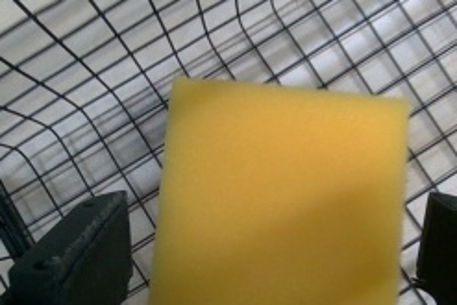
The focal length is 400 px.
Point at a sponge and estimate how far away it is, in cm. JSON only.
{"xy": [278, 263], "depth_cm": 10.7}
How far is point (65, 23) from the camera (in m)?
0.149
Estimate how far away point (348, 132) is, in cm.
11.0
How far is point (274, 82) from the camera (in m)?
0.146
